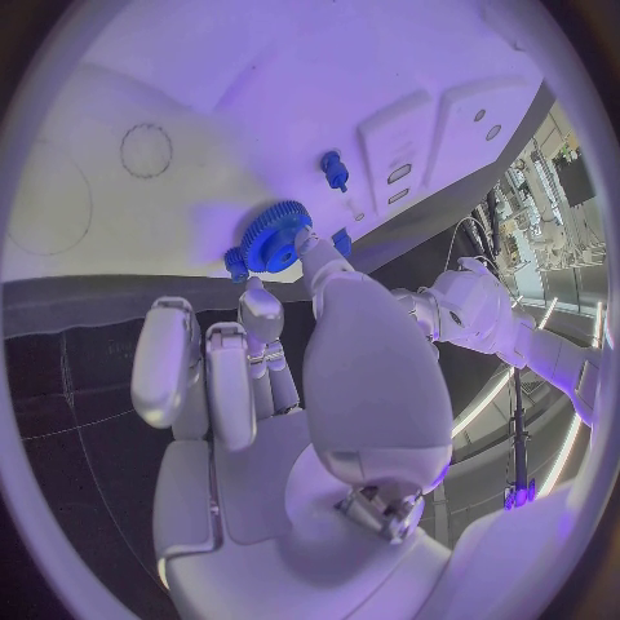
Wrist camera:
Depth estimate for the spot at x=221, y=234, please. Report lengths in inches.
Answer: 4.5 in
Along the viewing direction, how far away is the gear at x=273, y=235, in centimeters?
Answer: 12.1 cm
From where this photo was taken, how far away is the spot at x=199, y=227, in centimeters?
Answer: 9.7 cm
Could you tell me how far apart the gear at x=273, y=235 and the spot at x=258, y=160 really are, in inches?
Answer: 1.9 in
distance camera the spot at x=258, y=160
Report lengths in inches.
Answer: 3.0 in
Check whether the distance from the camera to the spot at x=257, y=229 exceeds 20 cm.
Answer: nope
